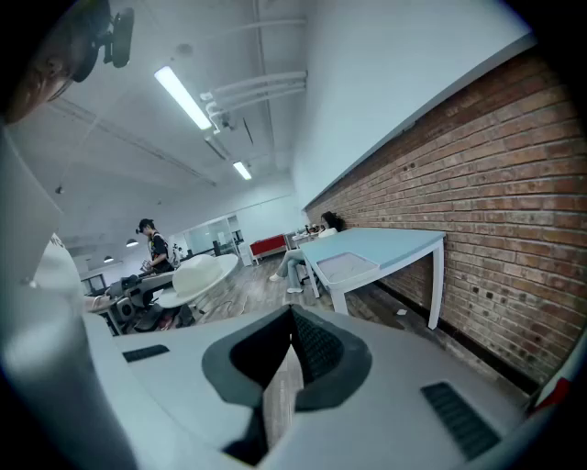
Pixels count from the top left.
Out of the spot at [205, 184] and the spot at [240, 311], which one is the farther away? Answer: the spot at [205, 184]
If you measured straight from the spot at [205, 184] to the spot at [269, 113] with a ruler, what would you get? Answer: 3.86 m
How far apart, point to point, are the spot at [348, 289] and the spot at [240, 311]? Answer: 1.95 m
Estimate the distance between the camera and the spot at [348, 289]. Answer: 0.53 m
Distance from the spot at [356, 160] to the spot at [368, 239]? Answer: 0.72 m
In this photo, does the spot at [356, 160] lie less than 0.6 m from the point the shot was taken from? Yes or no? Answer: no
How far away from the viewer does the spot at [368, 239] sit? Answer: 1.03 m
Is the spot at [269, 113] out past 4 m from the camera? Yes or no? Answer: no
